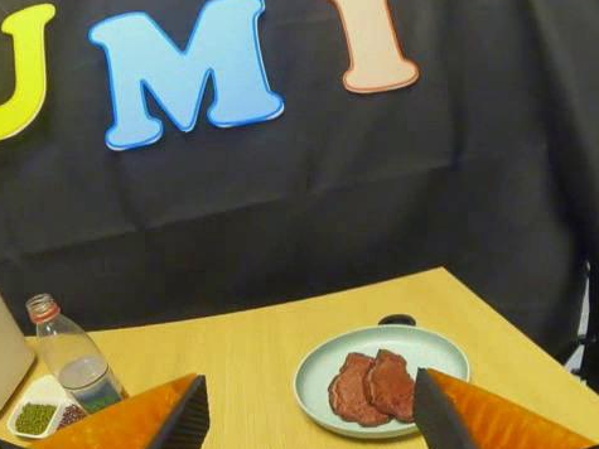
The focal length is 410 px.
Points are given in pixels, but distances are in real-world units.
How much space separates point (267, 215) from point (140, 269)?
273 millimetres

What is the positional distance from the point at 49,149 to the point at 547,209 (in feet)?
3.185

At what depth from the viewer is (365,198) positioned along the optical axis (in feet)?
2.401

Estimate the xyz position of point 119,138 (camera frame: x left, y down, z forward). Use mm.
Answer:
(330, -175, 675)

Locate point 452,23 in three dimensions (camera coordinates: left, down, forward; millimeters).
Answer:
(-295, -439, 657)

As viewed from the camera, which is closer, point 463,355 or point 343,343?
point 463,355

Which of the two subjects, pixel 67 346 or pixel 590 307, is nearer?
pixel 67 346

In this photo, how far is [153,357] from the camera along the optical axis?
55.8cm

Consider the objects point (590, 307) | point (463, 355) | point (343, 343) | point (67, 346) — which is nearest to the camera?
point (67, 346)

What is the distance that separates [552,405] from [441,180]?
1.703 ft

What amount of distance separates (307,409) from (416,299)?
27.9 centimetres

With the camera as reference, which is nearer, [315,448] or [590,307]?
[315,448]

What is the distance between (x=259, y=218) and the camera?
72.9cm

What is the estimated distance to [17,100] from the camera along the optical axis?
63.0 cm

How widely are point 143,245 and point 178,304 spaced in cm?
14.7

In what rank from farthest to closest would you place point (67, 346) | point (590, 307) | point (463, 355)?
point (590, 307), point (463, 355), point (67, 346)

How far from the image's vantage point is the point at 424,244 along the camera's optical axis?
75.9 cm

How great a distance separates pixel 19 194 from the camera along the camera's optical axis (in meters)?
0.675

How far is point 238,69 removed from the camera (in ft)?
2.190

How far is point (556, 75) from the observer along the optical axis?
0.579m

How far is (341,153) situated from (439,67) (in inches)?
10.74

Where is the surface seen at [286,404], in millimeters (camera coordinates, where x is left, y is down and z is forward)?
(15, 232, 421)

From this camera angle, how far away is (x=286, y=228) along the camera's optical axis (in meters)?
0.737
